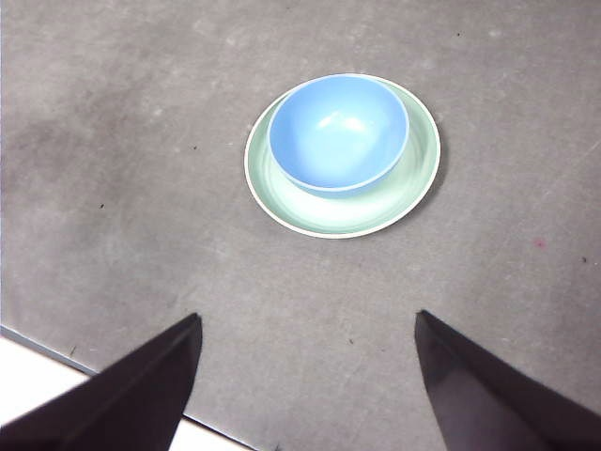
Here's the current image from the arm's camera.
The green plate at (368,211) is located 313 mm from the end effector's fingertips.
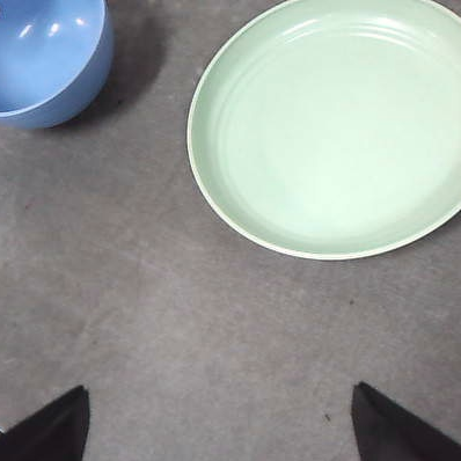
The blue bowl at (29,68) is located 406 mm from the end effector's fingertips.
